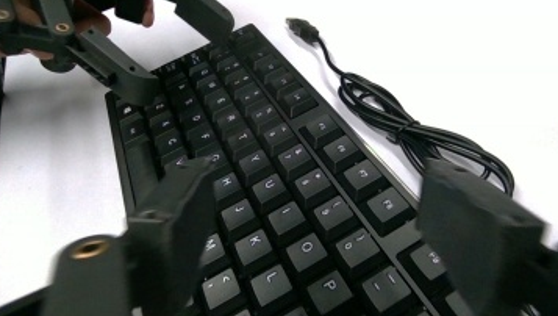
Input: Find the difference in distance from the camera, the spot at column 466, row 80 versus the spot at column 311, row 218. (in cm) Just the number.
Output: 5.8
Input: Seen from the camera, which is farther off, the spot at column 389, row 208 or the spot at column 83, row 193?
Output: spot at column 83, row 193
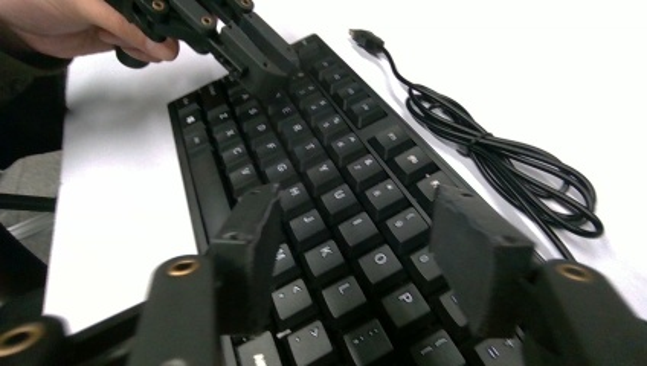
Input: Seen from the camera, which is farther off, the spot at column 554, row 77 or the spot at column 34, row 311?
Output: spot at column 34, row 311
